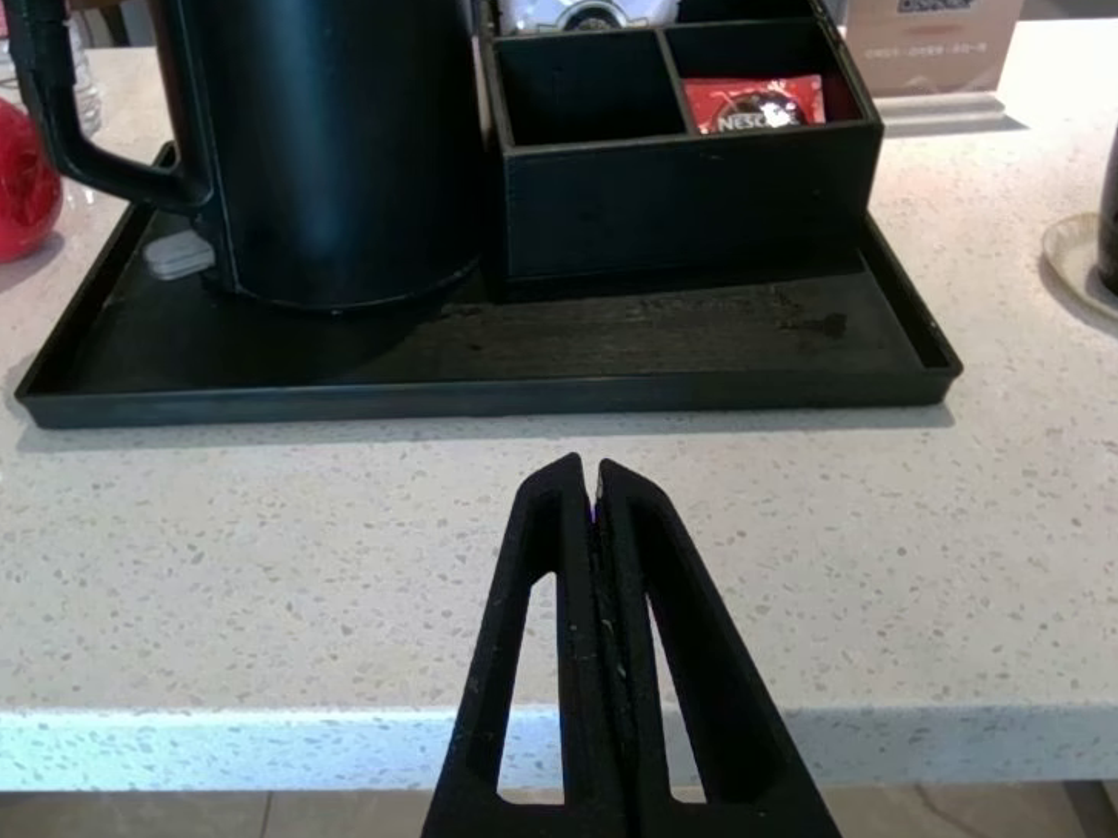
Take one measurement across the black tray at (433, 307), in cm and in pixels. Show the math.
Real span ≈ 36.1 cm
Edge pixels: (60, 318), (917, 295)
Span in pixels = sqrt((917 - 60)^2 + (318 - 295)^2) = 857 px
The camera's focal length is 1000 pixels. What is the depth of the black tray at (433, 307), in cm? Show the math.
Depth = focal length * real span / span in pixels = 1000 * 36.1 / 857 = 42.1 cm
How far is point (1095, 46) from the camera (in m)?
0.649
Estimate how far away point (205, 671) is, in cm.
30.4
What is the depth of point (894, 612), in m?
0.310
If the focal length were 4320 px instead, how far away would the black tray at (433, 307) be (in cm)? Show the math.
Depth = focal length * real span / span in pixels = 4320 * 36.1 / 857 = 182.0 cm
